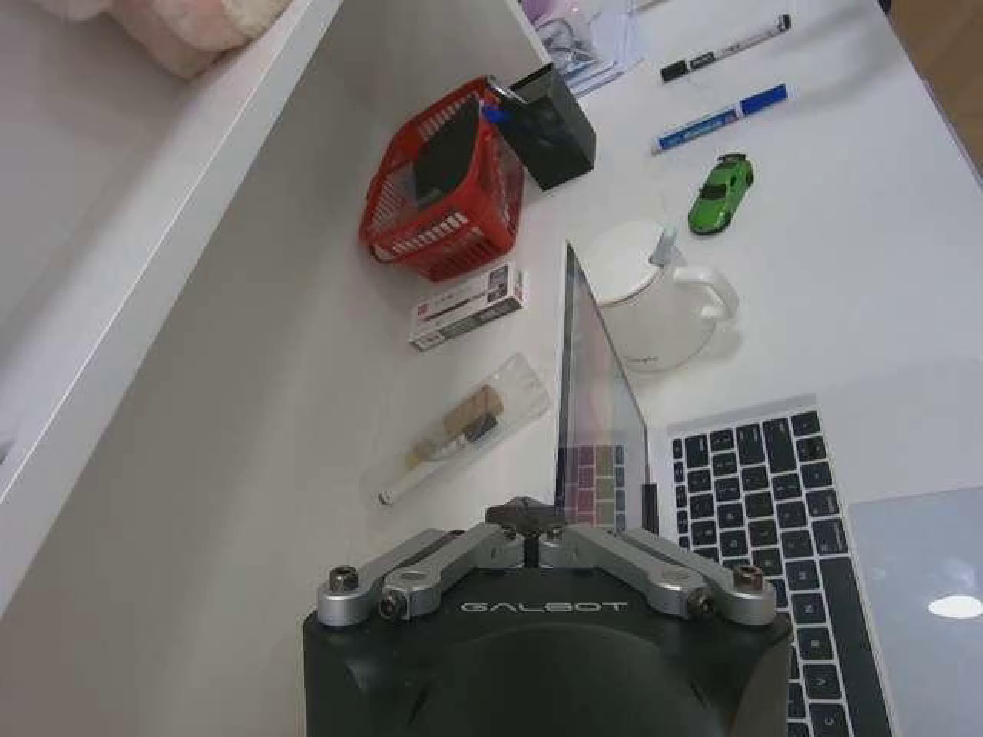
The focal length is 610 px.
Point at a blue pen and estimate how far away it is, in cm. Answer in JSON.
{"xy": [718, 118], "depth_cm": 62.3}
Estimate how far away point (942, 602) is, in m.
0.304
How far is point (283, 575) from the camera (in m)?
0.540
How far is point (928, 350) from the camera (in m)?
0.385
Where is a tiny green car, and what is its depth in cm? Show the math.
Position in the image: (718, 192)
Endpoints: (698, 235), (742, 156)
Size in the image = √((742 − 698)² + (235 − 156)²) = 90 px
Physical size ≈ 8.4 cm
Depth = focal length × physical size / size in the image = 610 × 8.4 / 90 = 56.9 cm
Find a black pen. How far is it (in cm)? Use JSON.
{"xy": [724, 46], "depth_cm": 69.9}
